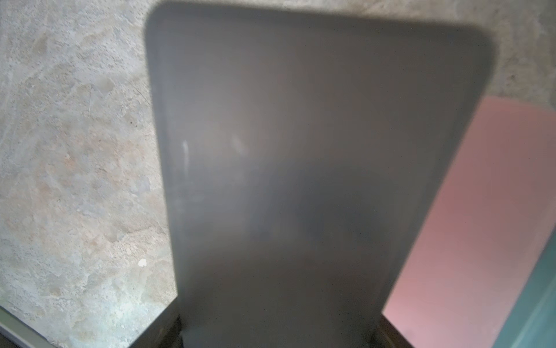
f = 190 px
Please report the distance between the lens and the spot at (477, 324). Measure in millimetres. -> Estimated at 120 millimetres.
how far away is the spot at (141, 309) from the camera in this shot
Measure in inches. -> Its depth is about 7.2 inches.
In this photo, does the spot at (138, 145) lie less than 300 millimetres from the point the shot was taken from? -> yes
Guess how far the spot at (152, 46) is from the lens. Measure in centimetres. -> 14.6 centimetres from the camera.
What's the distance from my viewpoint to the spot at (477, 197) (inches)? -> The depth is 4.6 inches.
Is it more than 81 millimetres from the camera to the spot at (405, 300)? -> yes
